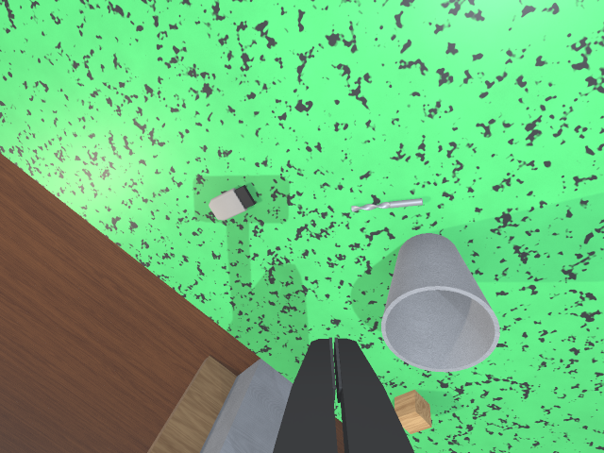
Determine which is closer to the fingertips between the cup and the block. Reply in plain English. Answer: Go with the cup.
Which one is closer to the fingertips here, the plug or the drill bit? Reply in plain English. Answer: closer: the drill bit
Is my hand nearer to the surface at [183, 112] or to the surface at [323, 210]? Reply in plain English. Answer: The surface at [323, 210] is nearer.
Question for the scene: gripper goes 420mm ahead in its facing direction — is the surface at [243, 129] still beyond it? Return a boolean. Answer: false
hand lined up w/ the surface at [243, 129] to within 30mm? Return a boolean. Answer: false
